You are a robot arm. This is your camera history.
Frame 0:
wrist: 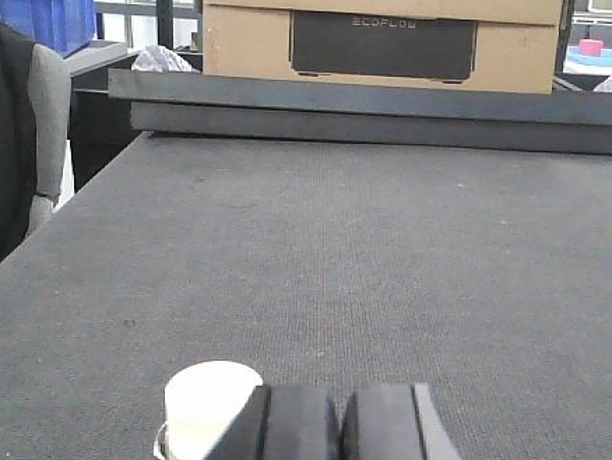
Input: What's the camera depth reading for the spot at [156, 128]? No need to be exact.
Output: Somewhere near 923 millimetres.
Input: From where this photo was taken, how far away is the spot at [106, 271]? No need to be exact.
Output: Roughly 541 millimetres.
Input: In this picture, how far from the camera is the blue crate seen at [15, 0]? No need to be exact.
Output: Depth: 1457 millimetres.
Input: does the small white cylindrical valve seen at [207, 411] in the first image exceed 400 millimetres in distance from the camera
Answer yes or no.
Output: no
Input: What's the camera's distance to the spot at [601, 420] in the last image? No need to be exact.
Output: The depth is 377 millimetres.
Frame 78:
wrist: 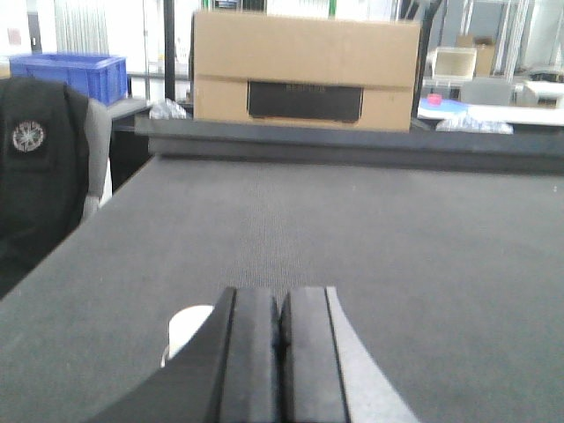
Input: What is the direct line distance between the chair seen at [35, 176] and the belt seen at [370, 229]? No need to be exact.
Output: ~735 millimetres
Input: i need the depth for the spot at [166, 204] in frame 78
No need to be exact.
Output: The spot at [166, 204] in frame 78 sits about 681 millimetres away.
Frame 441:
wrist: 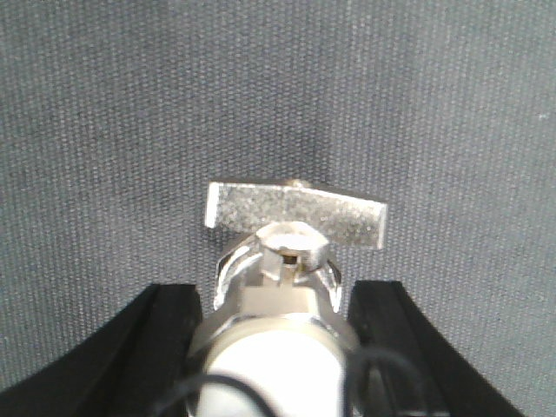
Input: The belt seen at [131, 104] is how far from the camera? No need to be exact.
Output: Roughly 156 millimetres from the viewpoint.
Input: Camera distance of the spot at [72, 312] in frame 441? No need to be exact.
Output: Roughly 173 millimetres.
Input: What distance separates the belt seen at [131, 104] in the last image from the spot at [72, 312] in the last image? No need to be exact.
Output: It's about 87 millimetres.
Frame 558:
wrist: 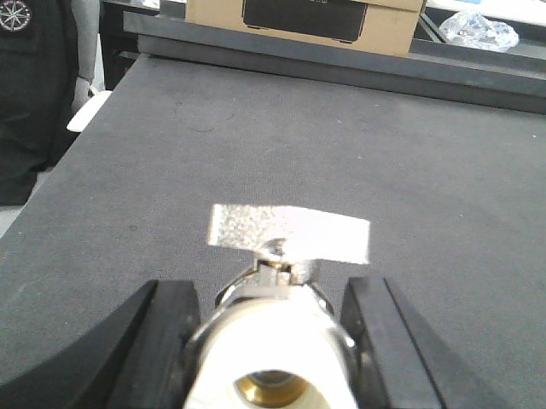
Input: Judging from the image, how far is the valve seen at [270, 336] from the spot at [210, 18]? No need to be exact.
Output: Straight line: 865 millimetres.
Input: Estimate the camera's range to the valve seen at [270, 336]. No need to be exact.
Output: About 89 millimetres.
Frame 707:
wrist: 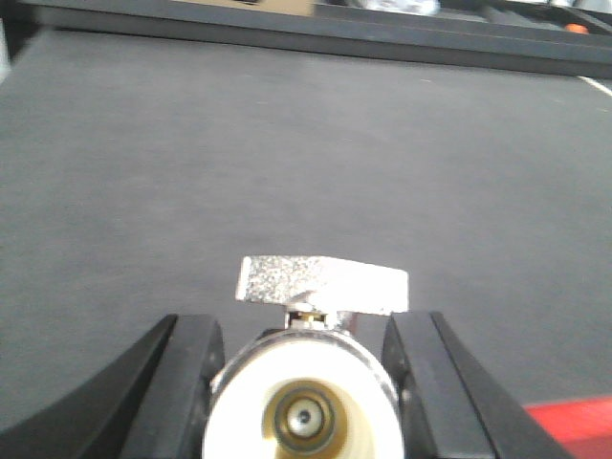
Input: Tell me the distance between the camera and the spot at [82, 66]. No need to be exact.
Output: Around 856 millimetres.
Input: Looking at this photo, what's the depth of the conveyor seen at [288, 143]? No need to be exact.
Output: 734 millimetres.
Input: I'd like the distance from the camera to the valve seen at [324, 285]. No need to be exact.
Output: Approximately 122 millimetres.
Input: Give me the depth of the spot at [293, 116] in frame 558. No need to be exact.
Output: Approximately 775 millimetres.
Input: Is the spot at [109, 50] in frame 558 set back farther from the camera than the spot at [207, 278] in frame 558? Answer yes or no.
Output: yes
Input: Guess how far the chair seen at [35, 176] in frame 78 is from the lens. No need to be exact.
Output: It's roughly 949 millimetres from the lens.
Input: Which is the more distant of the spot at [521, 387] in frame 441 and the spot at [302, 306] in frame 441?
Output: The spot at [521, 387] in frame 441 sits farther back.
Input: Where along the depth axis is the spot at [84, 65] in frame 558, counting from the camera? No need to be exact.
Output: Approximately 1043 millimetres.
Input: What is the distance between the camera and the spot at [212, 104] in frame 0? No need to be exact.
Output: I'd say 904 millimetres.
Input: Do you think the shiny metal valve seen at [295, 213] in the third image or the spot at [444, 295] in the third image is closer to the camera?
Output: The closer one is the shiny metal valve seen at [295, 213] in the third image.
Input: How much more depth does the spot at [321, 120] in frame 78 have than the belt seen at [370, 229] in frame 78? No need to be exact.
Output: The gap is 328 millimetres.
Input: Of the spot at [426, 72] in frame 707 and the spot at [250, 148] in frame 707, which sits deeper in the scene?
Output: The spot at [426, 72] in frame 707 is further.
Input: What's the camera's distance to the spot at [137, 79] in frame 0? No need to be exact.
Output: Estimated at 907 millimetres.
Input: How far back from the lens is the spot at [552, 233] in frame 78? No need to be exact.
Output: 634 millimetres or so.
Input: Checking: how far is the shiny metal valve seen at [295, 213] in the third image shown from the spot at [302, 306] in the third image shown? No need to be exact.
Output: Somewhere around 26 millimetres.
